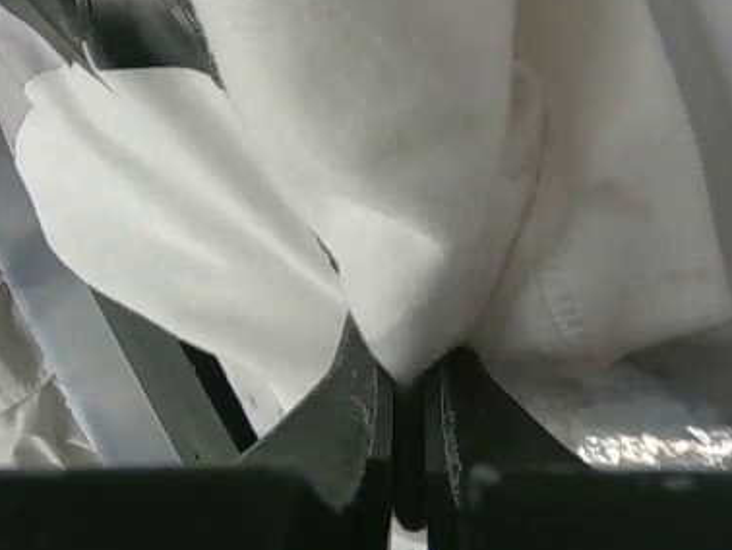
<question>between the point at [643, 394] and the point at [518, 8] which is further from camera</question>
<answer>the point at [643, 394]</answer>
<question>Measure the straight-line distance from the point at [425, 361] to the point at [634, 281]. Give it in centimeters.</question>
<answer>3.2 cm</answer>
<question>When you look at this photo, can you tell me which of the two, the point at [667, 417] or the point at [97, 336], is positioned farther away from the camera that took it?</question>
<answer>the point at [97, 336]</answer>
